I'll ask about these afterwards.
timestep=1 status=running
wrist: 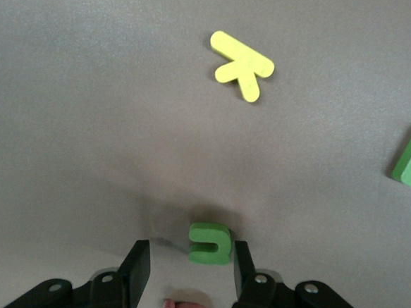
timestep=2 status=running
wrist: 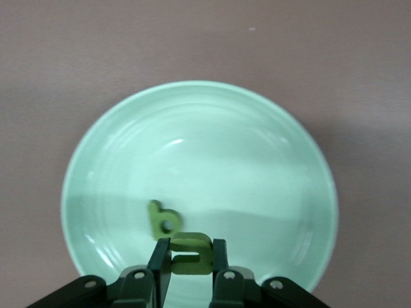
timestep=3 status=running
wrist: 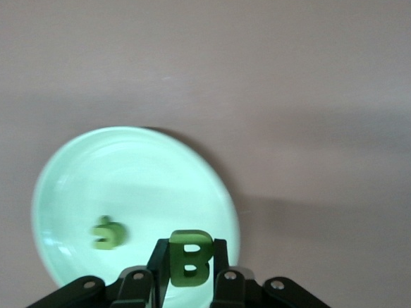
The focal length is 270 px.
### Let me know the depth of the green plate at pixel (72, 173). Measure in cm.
approximately 27.0 cm

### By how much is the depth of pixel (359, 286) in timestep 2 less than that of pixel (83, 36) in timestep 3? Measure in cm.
3.4 cm

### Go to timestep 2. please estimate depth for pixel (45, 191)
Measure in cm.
approximately 22.7 cm

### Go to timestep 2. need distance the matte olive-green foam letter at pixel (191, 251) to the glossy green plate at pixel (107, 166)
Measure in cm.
approximately 10.3 cm

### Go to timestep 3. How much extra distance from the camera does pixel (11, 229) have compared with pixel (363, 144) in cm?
approximately 7.7 cm

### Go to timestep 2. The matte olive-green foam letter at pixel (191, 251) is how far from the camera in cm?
approximately 15.0 cm

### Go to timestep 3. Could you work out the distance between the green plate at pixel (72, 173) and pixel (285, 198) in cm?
approximately 20.7 cm

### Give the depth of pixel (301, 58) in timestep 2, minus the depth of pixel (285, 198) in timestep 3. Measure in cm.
-4.5 cm

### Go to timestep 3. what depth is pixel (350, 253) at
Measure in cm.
approximately 24.4 cm

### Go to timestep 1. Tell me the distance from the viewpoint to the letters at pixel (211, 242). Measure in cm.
approximately 16.1 cm

